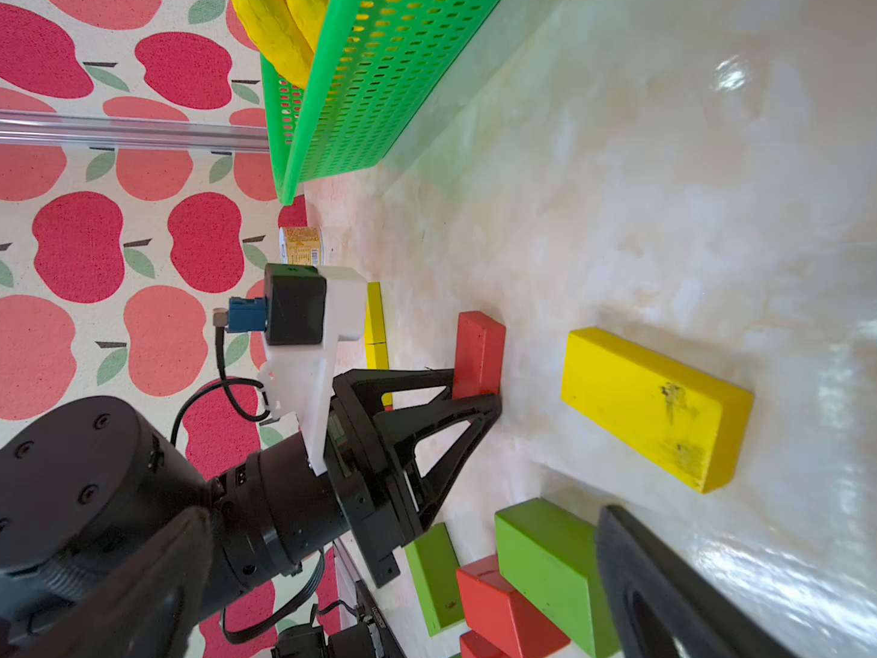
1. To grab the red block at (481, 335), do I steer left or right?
right
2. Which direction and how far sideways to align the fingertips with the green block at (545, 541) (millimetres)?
65 millimetres right
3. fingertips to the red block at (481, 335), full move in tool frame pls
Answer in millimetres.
47 millimetres right, 32 millimetres down and 138 millimetres forward
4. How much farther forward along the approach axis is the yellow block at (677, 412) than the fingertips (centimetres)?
3.9 centimetres
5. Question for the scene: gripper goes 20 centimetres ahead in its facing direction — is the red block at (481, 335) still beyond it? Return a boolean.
false
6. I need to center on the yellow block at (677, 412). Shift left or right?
right
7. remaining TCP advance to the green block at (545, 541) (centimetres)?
5.4 centimetres
